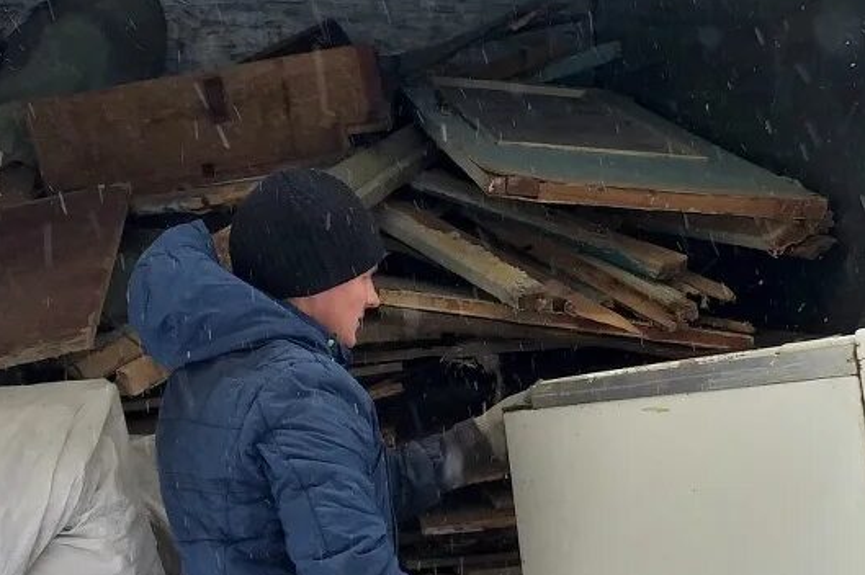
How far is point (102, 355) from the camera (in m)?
3.748
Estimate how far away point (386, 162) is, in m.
4.537
